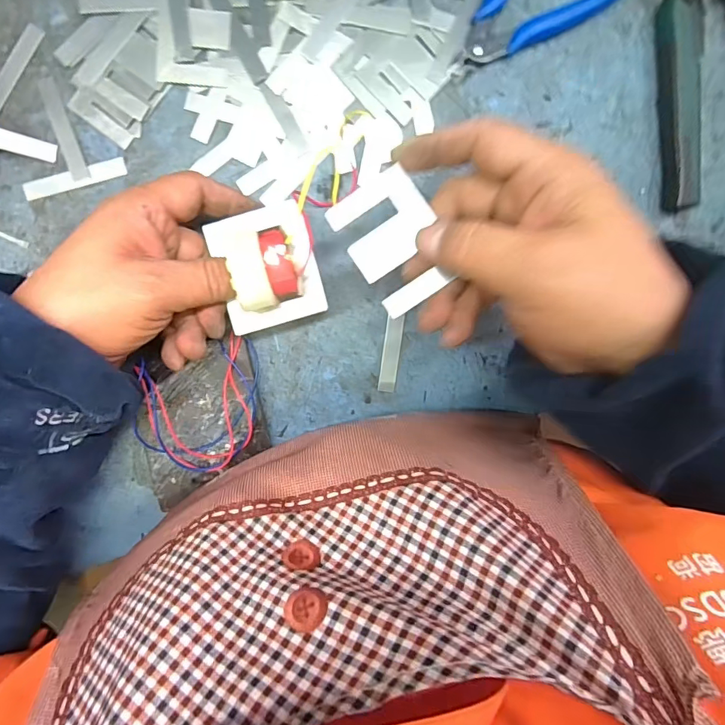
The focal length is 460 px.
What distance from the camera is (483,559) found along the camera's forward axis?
0.622 ft

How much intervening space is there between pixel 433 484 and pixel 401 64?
254 millimetres

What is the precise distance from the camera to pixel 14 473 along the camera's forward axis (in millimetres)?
204

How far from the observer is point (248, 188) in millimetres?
292

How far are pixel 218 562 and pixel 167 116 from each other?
263 millimetres

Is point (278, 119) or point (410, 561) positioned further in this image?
point (278, 119)

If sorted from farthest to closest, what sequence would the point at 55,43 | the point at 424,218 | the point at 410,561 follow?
the point at 55,43 > the point at 424,218 > the point at 410,561

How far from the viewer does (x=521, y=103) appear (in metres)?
0.305

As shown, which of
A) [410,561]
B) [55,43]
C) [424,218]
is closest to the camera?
[410,561]

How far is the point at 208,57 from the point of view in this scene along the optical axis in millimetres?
274

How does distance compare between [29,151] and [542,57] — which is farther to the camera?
[542,57]

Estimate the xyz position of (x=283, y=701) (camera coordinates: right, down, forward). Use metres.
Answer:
(-0.027, 0.109, 0.154)

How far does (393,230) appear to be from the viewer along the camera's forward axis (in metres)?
0.241

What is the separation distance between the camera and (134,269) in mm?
216

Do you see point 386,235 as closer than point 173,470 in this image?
Yes

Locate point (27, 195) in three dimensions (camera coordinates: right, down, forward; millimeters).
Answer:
(-217, -107, 273)

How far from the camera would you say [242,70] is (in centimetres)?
27.7

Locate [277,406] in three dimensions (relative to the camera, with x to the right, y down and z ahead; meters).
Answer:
(-0.060, 0.029, 0.315)

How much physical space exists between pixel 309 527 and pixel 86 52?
1.020 ft

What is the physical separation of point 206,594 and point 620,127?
36.4 cm

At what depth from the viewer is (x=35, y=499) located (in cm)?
22.1

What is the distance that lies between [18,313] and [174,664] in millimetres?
158

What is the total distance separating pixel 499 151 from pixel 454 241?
45 mm
